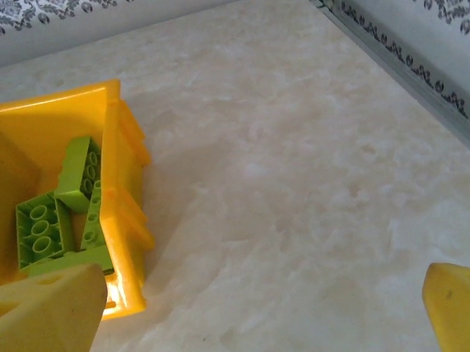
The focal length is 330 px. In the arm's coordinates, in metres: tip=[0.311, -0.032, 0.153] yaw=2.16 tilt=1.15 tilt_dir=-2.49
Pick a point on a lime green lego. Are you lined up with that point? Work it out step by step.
Lime green lego: pixel (81, 164)
Spot straight below the gripper: below the image
Error right in the image ≈ -0.171 m
Error up in the image ≈ 0.140 m
Image right, in the arm's axes = (cos(yaw), sin(yaw)) = (cos(2.16), sin(2.16)) = (-0.556, 0.831)
Image up, in the arm's axes = (-sin(yaw), cos(yaw)) = (-0.831, -0.556)
Move = error right × image right + error up × image up = -0.171 × (-0.556, 0.831) + 0.140 × (-0.831, -0.556) = (-0.021, -0.220) m
Goal = tip + move = (0.311, -0.032) + (-0.021, -0.220) = (0.290, -0.252) m
Distance to move = √((-0.021)² + (-0.220)²) = 0.221 m
Lined up (within 0.02 m)? 0.221 ≥ 0.02, so no
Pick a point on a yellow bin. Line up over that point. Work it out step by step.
Yellow bin: pixel (39, 126)
Spot straight below the gripper: below the image
Error right in the image ≈ -0.207 m
Error up in the image ≈ 0.167 m
Image right, in the arm's axes = (cos(yaw), sin(yaw)) = (cos(2.16), sin(2.16)) = (-0.556, 0.831)
Image up, in the arm's axes = (-sin(yaw), cos(yaw)) = (-0.831, -0.556)
Move = error right × image right + error up × image up = -0.207 × (-0.556, 0.831) + 0.167 × (-0.831, -0.556) = (-0.024, -0.265) m
Goal = tip + move = (0.311, -0.032) + (-0.024, -0.265) = (0.287, -0.297) m
Distance to move = √((-0.024)² + (-0.265)²) = 0.266 m
Lined up before the move (within 0.02 m)? 0.266 ≥ 0.02, so no
